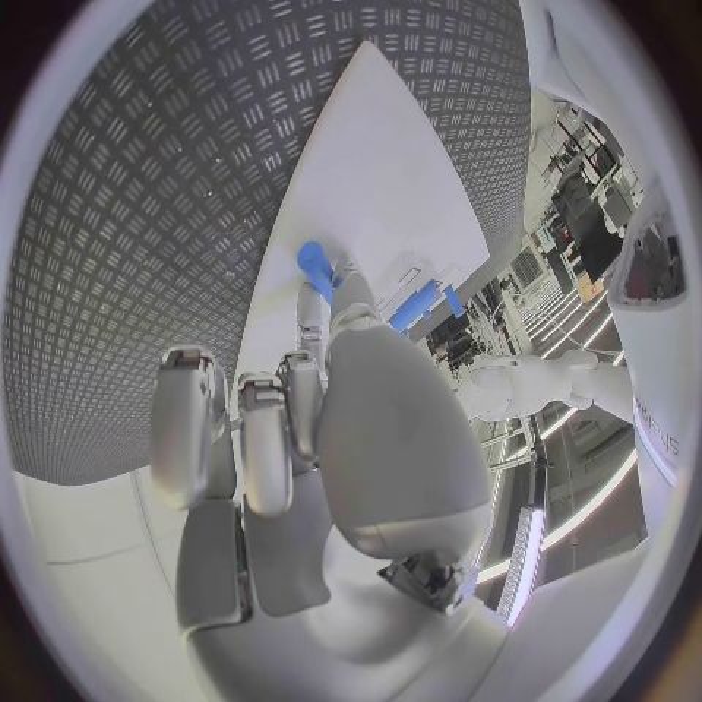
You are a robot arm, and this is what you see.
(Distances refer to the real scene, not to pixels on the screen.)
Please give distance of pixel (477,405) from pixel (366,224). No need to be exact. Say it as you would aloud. Thirty-seven centimetres.
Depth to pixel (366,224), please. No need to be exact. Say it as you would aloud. Eleven centimetres.
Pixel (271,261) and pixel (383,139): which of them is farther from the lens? Pixel (271,261).
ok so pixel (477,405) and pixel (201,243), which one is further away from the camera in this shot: Pixel (477,405).
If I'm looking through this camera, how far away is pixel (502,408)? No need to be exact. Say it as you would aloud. Thirty-one centimetres.
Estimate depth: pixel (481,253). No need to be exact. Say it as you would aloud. Twenty-six centimetres.
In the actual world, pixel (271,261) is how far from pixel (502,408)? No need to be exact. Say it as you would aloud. Forty-four centimetres.
